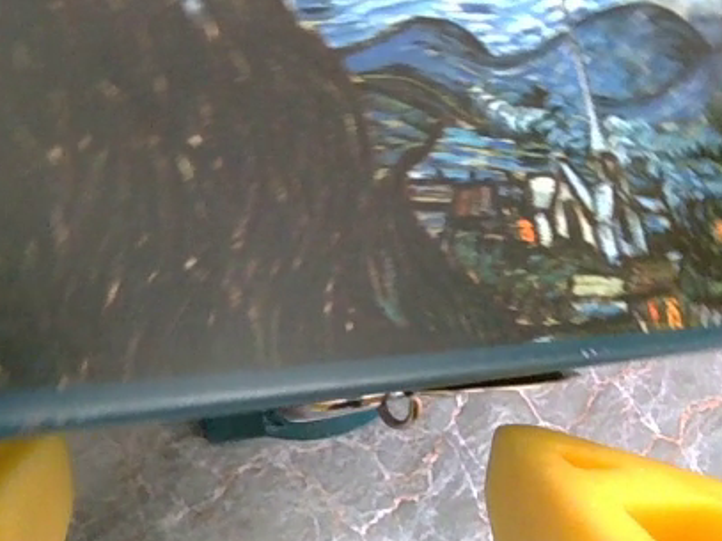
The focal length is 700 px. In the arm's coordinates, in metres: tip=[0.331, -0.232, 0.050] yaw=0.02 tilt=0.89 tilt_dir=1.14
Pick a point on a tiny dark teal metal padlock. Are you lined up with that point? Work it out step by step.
Tiny dark teal metal padlock: at (288, 424)
Where the gripper would land if lowered vertically: (179, 453)
Gap right in the image ≈ 0.021 m
Gap up in the image ≈ 0.005 m
Image right, in the arm's axes = (cos(yaw), sin(yaw)) = (cos(0.02), sin(0.02)) = (1.000, 0.020)
Image up, in the arm's axes = (-sin(yaw), cos(yaw)) = (-0.020, 1.000)
Move = gap right · image right + gap up · image up = 0.021 · (1.000, 0.020) + 0.005 · (-0.020, 1.000) = (0.021, 0.005) m
Goal = tip + move = (0.331, -0.232) + (0.021, 0.005) = (0.352, -0.227) m
Distance to move = √(0.021² + 0.005²) = 0.022 m
Lined up (within 0.02 m)? 0.022 ≥ 0.02, so no
